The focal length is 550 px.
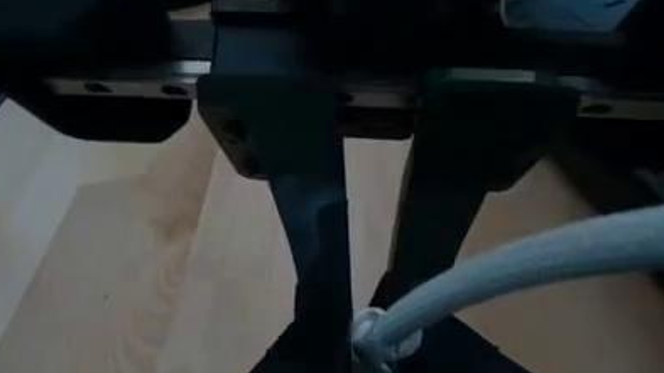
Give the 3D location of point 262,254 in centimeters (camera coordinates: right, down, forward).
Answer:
(-3.3, 3.2, 26.0)

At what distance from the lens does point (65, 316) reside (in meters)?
0.256

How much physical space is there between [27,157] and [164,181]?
0.413 ft

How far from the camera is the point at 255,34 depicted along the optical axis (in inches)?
4.63

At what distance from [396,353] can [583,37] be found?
0.265 feet

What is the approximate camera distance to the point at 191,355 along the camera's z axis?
225mm

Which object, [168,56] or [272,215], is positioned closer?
[168,56]

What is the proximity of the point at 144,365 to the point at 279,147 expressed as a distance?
0.505 ft

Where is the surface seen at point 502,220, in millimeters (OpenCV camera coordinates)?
(75, 15, 245)

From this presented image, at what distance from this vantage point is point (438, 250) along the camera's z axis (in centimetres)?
11.6

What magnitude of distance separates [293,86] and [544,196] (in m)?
0.176

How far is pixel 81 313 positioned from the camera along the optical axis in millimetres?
255

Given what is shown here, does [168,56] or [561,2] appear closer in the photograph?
[168,56]

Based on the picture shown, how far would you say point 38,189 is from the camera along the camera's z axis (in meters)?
0.341

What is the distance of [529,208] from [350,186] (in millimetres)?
86

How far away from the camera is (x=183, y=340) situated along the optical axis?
0.232m

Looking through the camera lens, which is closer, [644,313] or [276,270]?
[644,313]

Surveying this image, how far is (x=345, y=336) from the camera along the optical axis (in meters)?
0.079

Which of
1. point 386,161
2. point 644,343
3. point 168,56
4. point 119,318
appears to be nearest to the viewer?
point 168,56

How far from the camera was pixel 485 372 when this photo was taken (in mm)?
68

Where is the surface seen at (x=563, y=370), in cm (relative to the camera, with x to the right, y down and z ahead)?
(8.0, 6.4, 18.9)

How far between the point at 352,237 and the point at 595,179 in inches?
4.19

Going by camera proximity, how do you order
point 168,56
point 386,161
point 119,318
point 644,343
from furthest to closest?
point 386,161 → point 119,318 → point 644,343 → point 168,56
